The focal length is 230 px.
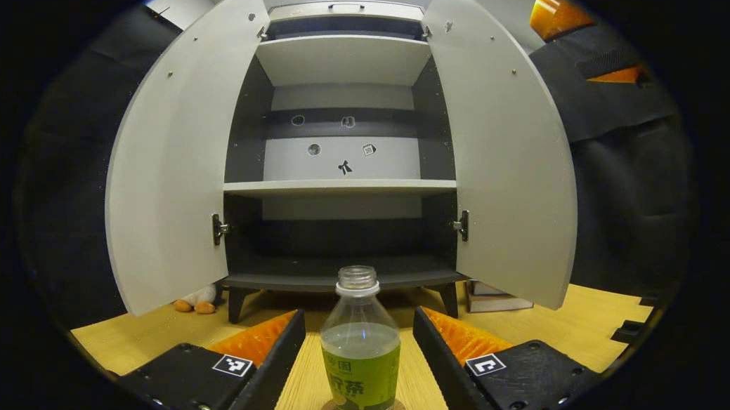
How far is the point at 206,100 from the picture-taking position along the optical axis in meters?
0.251

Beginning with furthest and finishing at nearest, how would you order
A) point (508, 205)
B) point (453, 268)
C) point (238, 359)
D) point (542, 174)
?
point (453, 268), point (508, 205), point (542, 174), point (238, 359)

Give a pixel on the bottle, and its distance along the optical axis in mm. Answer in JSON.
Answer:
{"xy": [360, 356], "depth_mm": 120}

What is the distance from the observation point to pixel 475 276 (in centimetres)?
33.7

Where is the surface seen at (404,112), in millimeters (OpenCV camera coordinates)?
(124, -334, 662)

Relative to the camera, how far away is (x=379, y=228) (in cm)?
63.8

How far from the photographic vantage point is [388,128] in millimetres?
656

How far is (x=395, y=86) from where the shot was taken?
2.165 feet

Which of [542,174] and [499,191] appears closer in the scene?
[542,174]

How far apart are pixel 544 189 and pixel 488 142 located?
13.4cm

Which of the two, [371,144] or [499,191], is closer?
[499,191]

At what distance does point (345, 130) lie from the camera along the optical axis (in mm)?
642

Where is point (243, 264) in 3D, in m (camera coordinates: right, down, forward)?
(-0.266, 0.145, 0.430)

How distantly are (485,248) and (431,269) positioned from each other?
0.477ft

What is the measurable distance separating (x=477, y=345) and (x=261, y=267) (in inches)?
18.31

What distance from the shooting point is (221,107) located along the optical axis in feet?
0.998

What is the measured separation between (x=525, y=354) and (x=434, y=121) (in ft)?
1.818

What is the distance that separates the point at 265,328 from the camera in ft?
0.355
